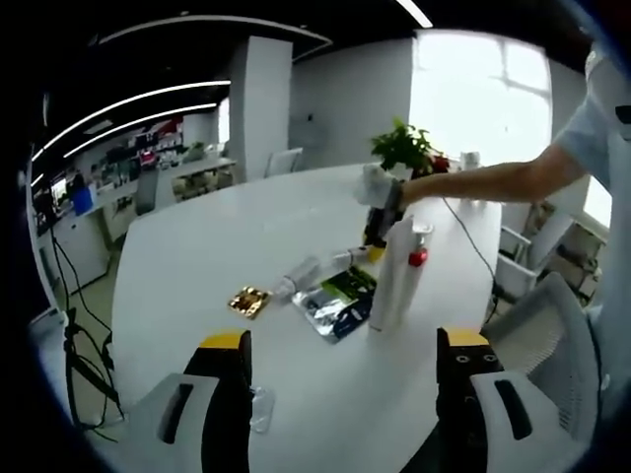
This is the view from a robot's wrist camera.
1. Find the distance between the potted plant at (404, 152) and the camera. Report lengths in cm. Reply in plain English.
Roughly 97.7 cm.
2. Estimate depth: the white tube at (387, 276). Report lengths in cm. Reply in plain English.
21.1 cm or so.
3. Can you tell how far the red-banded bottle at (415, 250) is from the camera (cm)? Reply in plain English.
Roughly 24.2 cm.
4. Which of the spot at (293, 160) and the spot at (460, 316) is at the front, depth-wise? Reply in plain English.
The spot at (460, 316).
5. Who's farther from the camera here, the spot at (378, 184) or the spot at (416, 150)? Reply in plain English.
The spot at (416, 150) is further away.
